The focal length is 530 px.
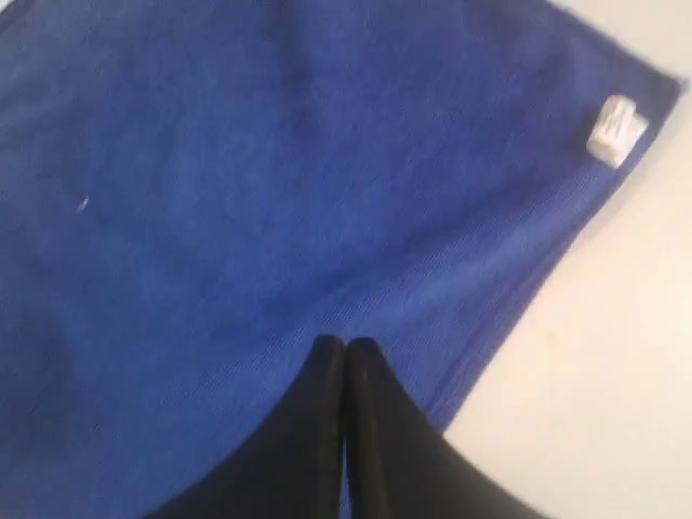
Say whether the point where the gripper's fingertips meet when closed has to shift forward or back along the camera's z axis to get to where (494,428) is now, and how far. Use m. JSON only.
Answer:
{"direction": "forward", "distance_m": 0.103}

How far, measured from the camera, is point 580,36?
0.250 meters

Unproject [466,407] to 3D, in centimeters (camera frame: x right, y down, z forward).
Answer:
(5.1, 7.1, 22.5)

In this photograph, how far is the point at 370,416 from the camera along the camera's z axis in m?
0.084

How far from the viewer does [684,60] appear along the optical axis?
0.800 ft

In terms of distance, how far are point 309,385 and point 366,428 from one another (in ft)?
0.050

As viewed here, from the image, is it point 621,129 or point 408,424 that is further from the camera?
point 621,129

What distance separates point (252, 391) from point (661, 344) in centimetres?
17.3

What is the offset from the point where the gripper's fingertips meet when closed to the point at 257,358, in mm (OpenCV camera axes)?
(-37, 21, 113)

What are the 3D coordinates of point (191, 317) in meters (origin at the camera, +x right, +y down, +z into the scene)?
(-0.068, 0.036, 0.239)

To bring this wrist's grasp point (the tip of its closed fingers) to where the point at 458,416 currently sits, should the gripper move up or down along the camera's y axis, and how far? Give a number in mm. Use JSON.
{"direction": "down", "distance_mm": 43}

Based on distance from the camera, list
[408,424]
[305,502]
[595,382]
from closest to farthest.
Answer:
[305,502] < [408,424] < [595,382]

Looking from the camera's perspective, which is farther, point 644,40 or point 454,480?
point 644,40

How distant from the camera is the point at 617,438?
0.720ft

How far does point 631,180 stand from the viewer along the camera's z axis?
0.236m

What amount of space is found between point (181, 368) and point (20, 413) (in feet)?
0.241

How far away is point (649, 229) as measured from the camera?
0.763ft

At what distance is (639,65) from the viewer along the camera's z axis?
0.245 meters

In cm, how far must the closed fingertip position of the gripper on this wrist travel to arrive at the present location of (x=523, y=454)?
13.7

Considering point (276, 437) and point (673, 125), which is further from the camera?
point (673, 125)

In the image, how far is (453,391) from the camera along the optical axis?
22.5 cm

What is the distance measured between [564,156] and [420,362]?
0.367ft

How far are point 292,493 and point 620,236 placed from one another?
21.4 cm

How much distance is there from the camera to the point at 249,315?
23.7cm

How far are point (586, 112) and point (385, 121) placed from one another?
91 millimetres

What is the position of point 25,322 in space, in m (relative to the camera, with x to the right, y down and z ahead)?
(-0.144, 0.039, 0.243)

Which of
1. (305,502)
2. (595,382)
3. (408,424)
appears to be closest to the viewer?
(305,502)
